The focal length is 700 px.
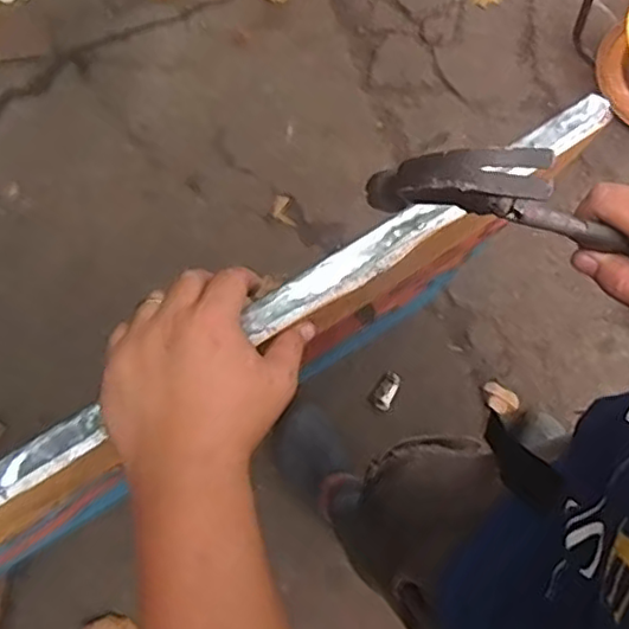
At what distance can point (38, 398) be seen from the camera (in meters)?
1.438

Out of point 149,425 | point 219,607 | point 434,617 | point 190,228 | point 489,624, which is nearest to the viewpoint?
point 219,607

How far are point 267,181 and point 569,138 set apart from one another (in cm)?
106.5

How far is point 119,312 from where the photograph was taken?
1.472m

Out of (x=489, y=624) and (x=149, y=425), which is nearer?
(x=149, y=425)

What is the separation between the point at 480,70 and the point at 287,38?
1.449 feet

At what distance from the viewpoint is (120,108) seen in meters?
1.527

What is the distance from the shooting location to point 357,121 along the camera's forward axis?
4.824 feet

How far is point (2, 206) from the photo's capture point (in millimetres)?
1486

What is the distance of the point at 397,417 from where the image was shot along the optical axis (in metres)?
1.332

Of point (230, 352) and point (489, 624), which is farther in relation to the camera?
point (489, 624)

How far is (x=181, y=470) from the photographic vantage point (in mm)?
384

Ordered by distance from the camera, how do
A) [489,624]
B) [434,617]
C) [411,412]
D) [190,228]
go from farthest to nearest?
[190,228], [411,412], [434,617], [489,624]

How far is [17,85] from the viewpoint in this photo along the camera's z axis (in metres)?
1.547

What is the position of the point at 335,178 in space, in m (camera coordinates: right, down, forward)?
(0.046, -0.288, 1.443)

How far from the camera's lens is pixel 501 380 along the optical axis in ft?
4.392

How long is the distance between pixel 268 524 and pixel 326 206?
1.992 feet

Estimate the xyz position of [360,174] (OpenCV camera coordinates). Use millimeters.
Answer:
(97, -294, 1430)

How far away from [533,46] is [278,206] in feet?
2.162

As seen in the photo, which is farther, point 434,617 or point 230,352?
point 434,617

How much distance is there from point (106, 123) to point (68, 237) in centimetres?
26.5

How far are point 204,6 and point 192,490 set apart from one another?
1.468m

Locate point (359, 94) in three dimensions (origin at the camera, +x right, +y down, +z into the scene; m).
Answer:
(0.099, -0.486, 1.486)
